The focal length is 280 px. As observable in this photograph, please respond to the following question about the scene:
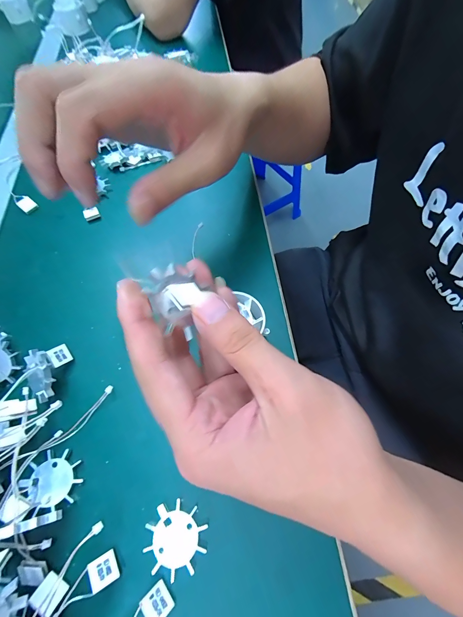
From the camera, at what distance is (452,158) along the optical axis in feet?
0.675

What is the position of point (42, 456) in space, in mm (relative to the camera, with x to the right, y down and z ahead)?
(-138, 108, 205)

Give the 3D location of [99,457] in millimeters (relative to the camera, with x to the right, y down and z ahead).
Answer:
(-98, 111, 208)

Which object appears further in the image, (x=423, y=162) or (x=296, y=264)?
(x=296, y=264)

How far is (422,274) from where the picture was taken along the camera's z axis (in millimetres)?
264

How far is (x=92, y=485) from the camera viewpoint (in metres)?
0.200

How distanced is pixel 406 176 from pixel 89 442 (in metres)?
0.355

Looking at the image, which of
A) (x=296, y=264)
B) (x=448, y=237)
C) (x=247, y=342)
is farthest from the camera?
(x=296, y=264)

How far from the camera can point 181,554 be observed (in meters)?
0.178

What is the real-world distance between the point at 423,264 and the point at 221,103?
0.724ft

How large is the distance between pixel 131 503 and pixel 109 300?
0.169 meters

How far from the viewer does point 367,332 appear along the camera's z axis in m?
0.322

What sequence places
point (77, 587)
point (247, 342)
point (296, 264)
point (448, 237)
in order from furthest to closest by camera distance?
point (296, 264) > point (448, 237) > point (77, 587) > point (247, 342)

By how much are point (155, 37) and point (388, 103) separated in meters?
0.452

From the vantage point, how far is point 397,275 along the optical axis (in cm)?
29.4

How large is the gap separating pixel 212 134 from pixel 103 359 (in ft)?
0.635

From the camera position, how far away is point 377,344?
0.307 m

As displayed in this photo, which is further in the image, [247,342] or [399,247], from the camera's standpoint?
[399,247]

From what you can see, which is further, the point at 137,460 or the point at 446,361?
the point at 446,361

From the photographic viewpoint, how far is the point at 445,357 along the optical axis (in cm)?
23.5

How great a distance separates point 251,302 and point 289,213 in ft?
3.713

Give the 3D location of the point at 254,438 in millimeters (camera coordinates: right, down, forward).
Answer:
(10, 54, 116)

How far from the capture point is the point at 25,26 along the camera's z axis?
57.5cm
